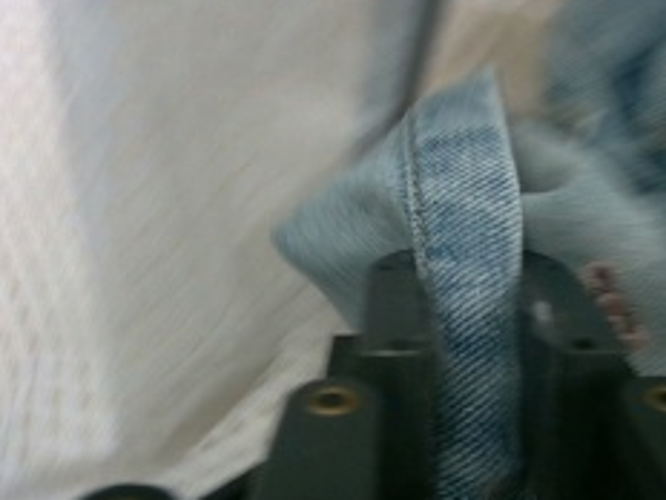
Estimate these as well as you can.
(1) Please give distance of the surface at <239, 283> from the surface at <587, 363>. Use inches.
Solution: 4
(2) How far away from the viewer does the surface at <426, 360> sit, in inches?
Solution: 3
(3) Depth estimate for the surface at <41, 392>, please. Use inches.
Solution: 6
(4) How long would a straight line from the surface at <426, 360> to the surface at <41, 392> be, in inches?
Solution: 4
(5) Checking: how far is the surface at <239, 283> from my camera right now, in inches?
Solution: 6
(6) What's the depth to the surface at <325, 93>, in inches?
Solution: 7
